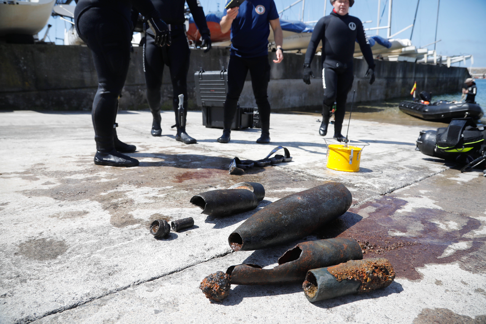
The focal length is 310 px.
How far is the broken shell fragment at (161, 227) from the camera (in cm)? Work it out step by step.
Endpoints: (149, 228), (170, 228)
Real span ≈ 9.6 cm
Span in pixels = 170 − 149 = 21 px
Depth = focal length × real span ÷ span in pixels = 310 × 9.6 ÷ 21 = 141.7 cm
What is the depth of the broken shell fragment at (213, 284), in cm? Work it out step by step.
Endpoints: (199, 286), (230, 286)
Real span ≈ 10.4 cm
Span in pixels = 230 − 199 = 31 px
Depth = focal length × real span ÷ span in pixels = 310 × 10.4 ÷ 31 = 104.0 cm
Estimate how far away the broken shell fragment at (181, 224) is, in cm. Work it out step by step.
Endpoints: (171, 227), (194, 220)
Real span ≈ 11.5 cm
Span in pixels = √((194 − 171)² + (227 − 220)²) = 24 px
Depth = focal length × real span ÷ span in pixels = 310 × 11.5 ÷ 24 = 148.5 cm
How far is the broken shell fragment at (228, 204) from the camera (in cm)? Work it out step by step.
Endpoints: (189, 202), (257, 200)
Real span ≈ 36.8 cm
Span in pixels = √((257 − 189)² + (202 − 200)²) = 68 px
Depth = focal length × real span ÷ span in pixels = 310 × 36.8 ÷ 68 = 167.8 cm
